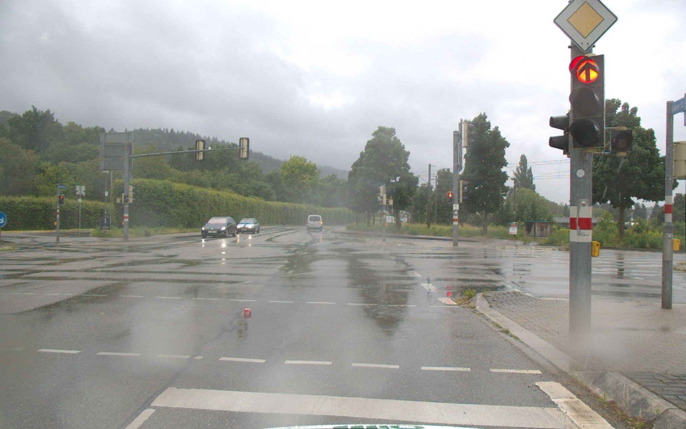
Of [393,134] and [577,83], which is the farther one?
[393,134]

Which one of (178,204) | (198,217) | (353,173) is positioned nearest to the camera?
(178,204)

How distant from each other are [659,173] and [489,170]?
12029mm

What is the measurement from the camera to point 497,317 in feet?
28.1

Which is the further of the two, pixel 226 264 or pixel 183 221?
pixel 183 221

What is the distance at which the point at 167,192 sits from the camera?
4963 cm

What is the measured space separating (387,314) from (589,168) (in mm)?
33611

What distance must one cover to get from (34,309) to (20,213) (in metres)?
43.4

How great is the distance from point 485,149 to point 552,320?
37.6 metres

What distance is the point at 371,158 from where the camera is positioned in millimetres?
53718

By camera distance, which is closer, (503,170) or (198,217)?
(503,170)

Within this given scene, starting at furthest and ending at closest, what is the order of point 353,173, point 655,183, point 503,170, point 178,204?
point 353,173 > point 178,204 > point 503,170 > point 655,183

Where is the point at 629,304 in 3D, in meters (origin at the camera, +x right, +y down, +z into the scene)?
(4.88, 1.54, 10.05)

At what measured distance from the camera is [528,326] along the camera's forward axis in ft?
26.0

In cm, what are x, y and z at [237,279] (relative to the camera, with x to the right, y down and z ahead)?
(-266, 156, 1385)

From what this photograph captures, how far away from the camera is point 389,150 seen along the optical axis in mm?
52978

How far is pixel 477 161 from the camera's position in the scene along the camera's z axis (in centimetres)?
4791

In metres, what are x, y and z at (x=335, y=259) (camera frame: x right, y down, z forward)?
(-0.44, 1.58, 19.73)

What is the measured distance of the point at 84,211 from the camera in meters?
54.4

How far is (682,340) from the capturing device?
7.08 m

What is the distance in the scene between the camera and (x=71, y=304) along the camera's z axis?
380 inches

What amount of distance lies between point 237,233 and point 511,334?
128 ft

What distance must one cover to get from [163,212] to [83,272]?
3601cm
